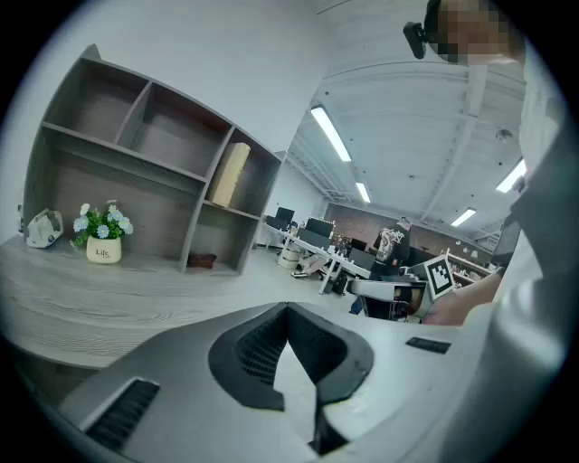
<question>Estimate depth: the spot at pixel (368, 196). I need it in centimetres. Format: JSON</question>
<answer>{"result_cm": 369.7}</answer>
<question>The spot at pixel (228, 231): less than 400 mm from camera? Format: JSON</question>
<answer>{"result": false}</answer>
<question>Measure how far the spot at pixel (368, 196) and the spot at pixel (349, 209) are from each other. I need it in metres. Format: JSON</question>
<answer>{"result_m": 1.678}</answer>
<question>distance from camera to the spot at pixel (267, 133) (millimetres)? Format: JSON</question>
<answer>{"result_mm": 616}</answer>
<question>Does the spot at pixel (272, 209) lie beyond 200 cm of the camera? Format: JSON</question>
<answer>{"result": true}</answer>
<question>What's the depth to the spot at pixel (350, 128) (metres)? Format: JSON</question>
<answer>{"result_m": 1.952}</answer>
